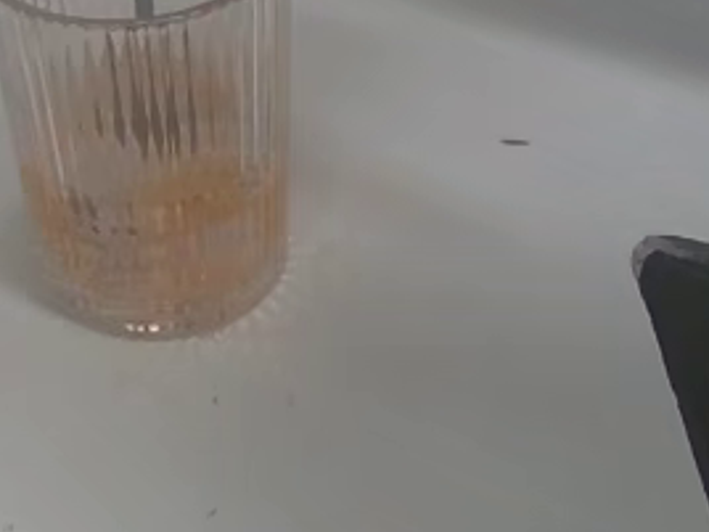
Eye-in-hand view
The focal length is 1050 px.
What is the true 3D distance from the spot at <96, 464> to the spot at <123, 334>? 1.4 inches
Compute the depth of the spot at <96, 464> in camera coordinates. 9.2 inches
What is the depth value of the spot at <705, 260>? 3.8 inches
How far apart, point to point, are the spot at <705, 260> and the spot at <456, 340>? 6.6 inches
In this picture, how far from the camera is the spot at <96, 480>? 9.1 inches
The spot at <202, 498> from the spot at <96, 480>, distance? 1.0 inches
